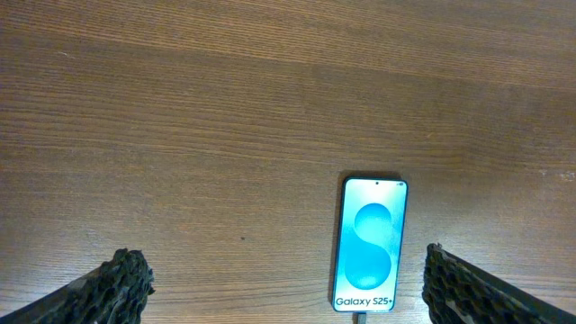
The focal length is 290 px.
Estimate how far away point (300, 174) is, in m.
0.318
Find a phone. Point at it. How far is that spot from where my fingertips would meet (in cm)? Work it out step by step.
Where the fingertips would meet: pixel (285, 266), depth ~ 9.5 cm
Phone: pixel (373, 210), depth ~ 32.6 cm
Ahead = object depth - fingertip depth = 32.6 - 9.5 = 23.1 cm
Right of the fingertips ~ 9.5 cm
Down from the fingertips ~ 1.9 cm
Distance = sqrt(ahead**2 + right**2 + down**2) = sqrt(23.1**2 + 9.5**2 + 1.9**2) = 25.0 cm
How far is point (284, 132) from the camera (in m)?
0.311
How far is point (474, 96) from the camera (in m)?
0.340
